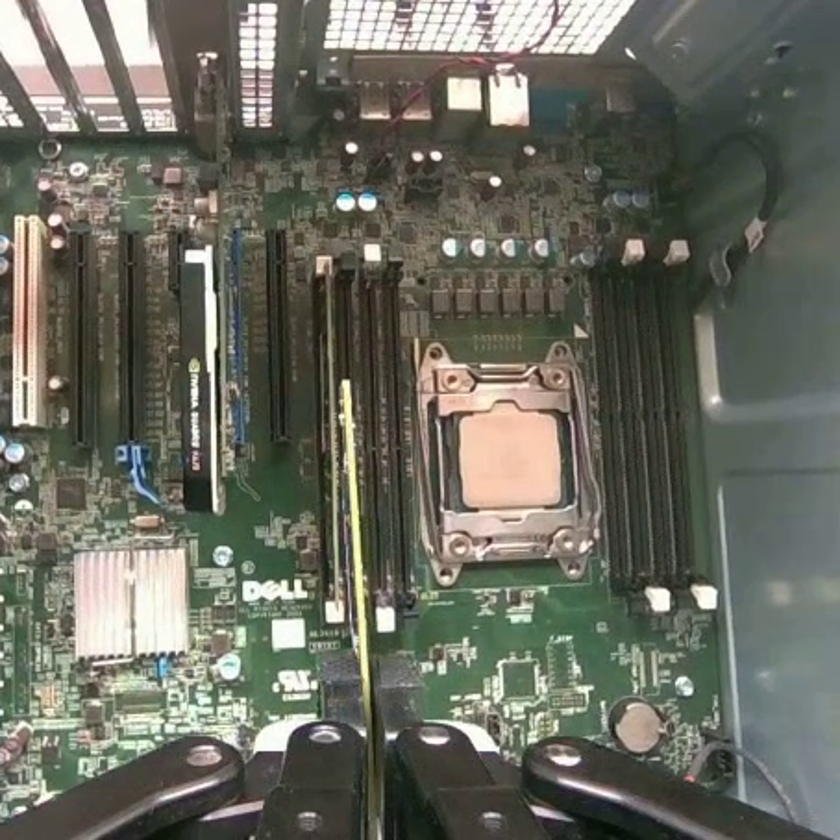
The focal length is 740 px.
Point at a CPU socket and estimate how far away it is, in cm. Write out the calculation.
Pixel: (509, 480)
Edge pixels: (500, 365), (512, 561)
Apparent span = sqrt((512 - 500)^2 + (561 - 365)^2) = 196 px
Physical span ≈ 8.3 cm
Depth = focal length * physical span / apparent span = 740 * 8.3 / 196 = 31.3 cm
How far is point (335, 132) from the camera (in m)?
0.323
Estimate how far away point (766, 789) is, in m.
0.290
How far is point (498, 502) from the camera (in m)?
0.307
